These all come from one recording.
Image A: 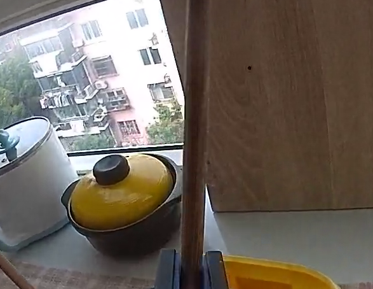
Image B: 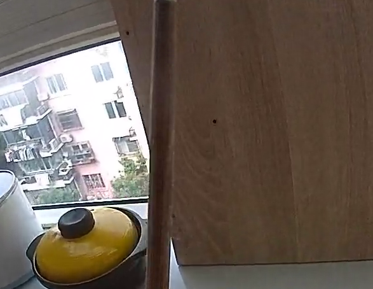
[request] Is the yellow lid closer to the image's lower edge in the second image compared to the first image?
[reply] yes
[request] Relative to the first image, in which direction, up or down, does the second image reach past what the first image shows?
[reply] up
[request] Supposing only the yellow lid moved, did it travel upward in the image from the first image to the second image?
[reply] no
